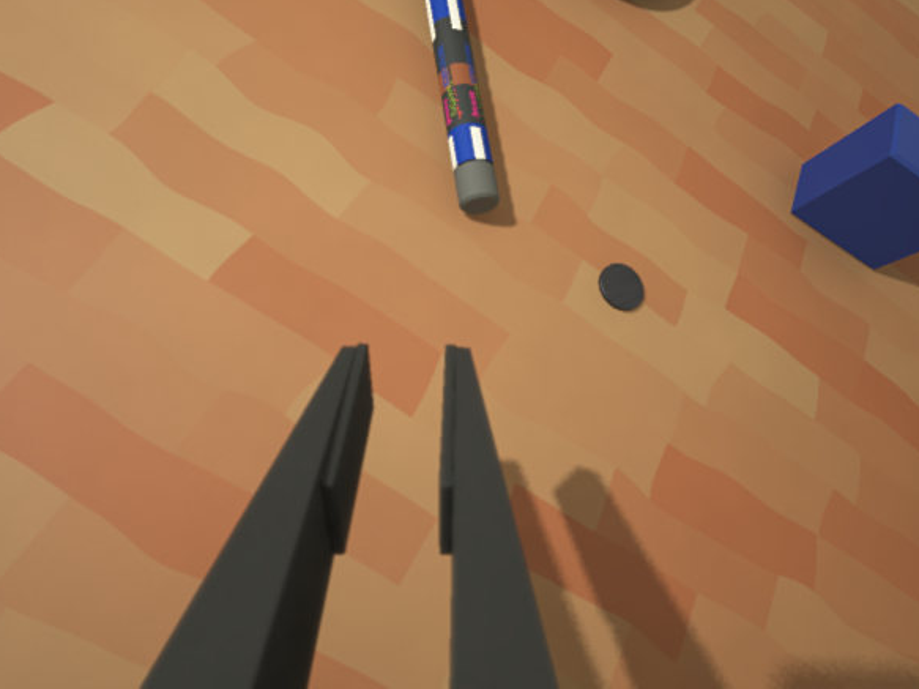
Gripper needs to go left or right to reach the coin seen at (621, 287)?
right

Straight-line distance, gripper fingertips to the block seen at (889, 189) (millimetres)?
218

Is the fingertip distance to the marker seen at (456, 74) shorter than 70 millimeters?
no

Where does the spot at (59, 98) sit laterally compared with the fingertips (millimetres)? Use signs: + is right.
-106

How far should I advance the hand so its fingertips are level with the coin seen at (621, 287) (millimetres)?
88

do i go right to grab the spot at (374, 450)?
no

